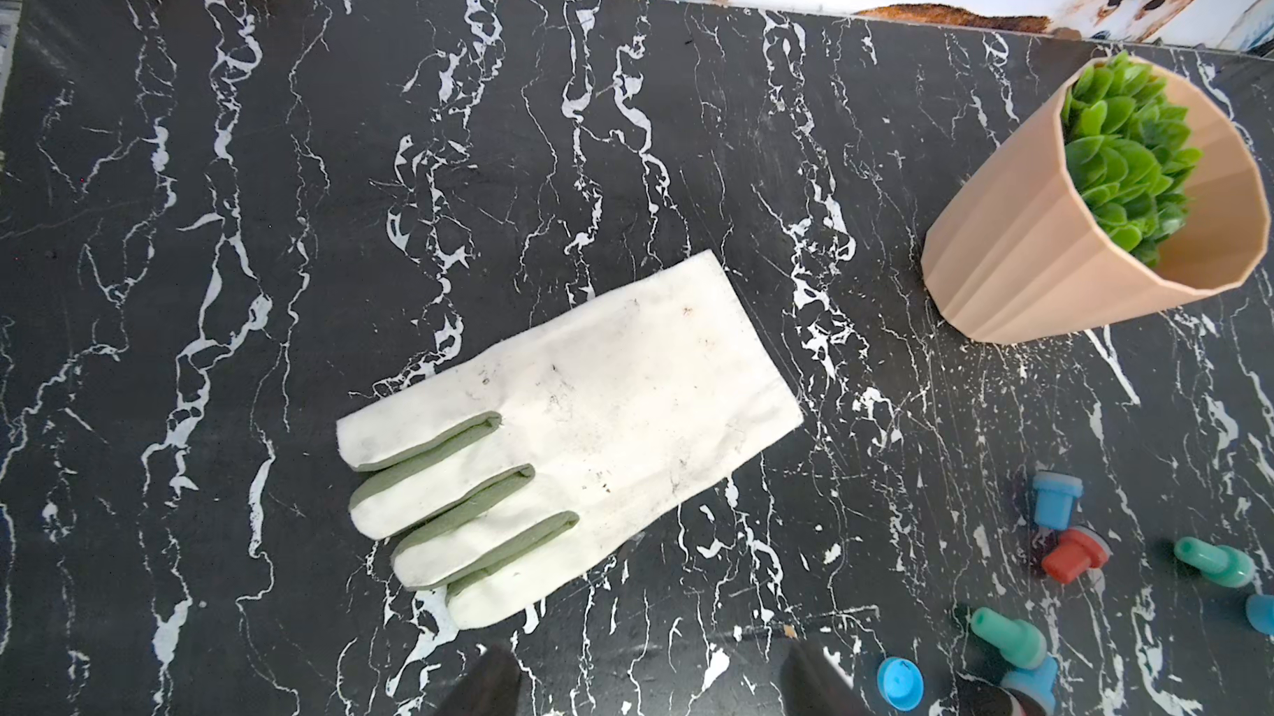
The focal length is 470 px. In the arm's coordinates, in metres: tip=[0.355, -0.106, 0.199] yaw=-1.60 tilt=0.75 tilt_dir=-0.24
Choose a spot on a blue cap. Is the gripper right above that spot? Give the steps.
Blue cap: pixel (896, 677)
Where the gripper would land: (594, 583)
Offset right in the image ≈ 0.186 m
Offset up in the image ≈ -0.054 m
Image right, in the arm's axes = (cos(yaw), sin(yaw)) = (cos(-1.60), sin(-1.60)) = (-0.029, -1.000)
Image up, in the arm's axes = (-sin(yaw), cos(yaw)) = (1.000, -0.029)
Move = offset right · image right + offset up · image up = 0.186 · (-0.029, -1.000) + (-0.054) · (1.000, -0.029) = (-0.059, -0.184) m
Target = tip + move = (0.355, -0.106) + (-0.059, -0.184) = (0.296, -0.290) m
Distance to move = √((-0.059)² + (-0.184)²) = 0.193 m
Lined up (within 0.02 m)? 0.193 ≥ 0.02, so no
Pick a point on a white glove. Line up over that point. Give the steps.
White glove: pixel (603, 415)
Where the gripper would land: (594, 583)
Offset right in the image ≈ 0.001 m
Offset up in the image ≈ 0.091 m
Image right, in the arm's axes = (cos(yaw), sin(yaw)) = (cos(-1.60), sin(-1.60)) = (-0.029, -1.000)
Image up, in the arm's axes = (-sin(yaw), cos(yaw)) = (1.000, -0.029)
Move = offset right · image right + offset up · image up = 0.001 · (-0.029, -1.000) + 0.091 · (1.000, -0.029) = (0.091, -0.004) m
Target = tip + move = (0.355, -0.106) + (0.091, -0.004) = (0.446, -0.110) m
Distance to move = √(0.091² + (-0.004)²) = 0.091 m
Lined up already (within 0.02 m)? 0.091 ≥ 0.02, so no
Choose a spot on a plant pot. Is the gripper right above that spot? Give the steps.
Plant pot: pixel (1027, 275)
Where the gripper would land: (594, 583)
Offset right in the image ≈ 0.240 m
Offset up in the image ≈ 0.163 m
Image right, in the arm's axes = (cos(yaw), sin(yaw)) = (cos(-1.60), sin(-1.60)) = (-0.029, -1.000)
Image up, in the arm's axes = (-sin(yaw), cos(yaw)) = (1.000, -0.029)
Move = offset right · image right + offset up · image up = 0.240 · (-0.029, -1.000) + 0.163 · (1.000, -0.029) = (0.156, -0.245) m
Target = tip + move = (0.355, -0.106) + (0.156, -0.245) = (0.511, -0.351) m
Distance to move = √(0.156² + (-0.245)²) = 0.290 m
Lined up (within 0.02 m)? 0.290 ≥ 0.02, so no
